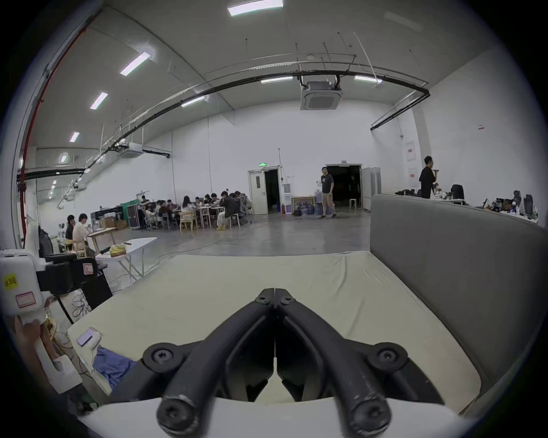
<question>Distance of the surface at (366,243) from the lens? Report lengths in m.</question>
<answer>~2.90 meters</answer>
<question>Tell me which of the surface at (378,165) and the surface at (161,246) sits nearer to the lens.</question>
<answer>the surface at (161,246)</answer>
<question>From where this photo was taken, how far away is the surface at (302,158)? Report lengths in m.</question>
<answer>~6.65 meters</answer>
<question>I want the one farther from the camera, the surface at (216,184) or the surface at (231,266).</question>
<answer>the surface at (216,184)</answer>
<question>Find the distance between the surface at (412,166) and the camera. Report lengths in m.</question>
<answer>~5.26 meters</answer>
